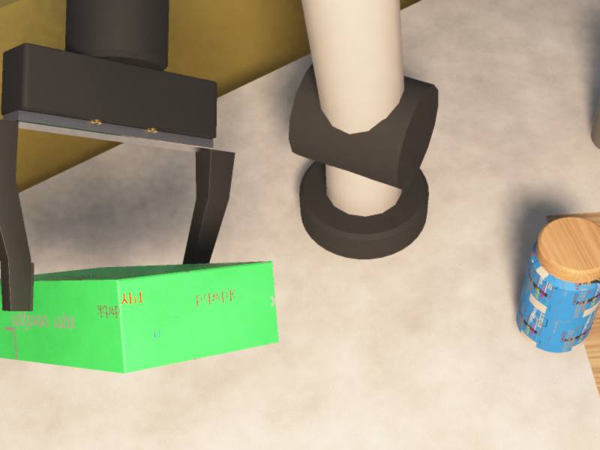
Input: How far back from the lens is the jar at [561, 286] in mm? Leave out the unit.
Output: 682
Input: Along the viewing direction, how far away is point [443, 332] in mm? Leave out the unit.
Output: 771
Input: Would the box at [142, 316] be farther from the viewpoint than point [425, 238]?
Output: no
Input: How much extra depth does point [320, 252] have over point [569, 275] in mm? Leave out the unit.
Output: 161
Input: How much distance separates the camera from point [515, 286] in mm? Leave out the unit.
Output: 798
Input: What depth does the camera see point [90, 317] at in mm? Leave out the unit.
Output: 407
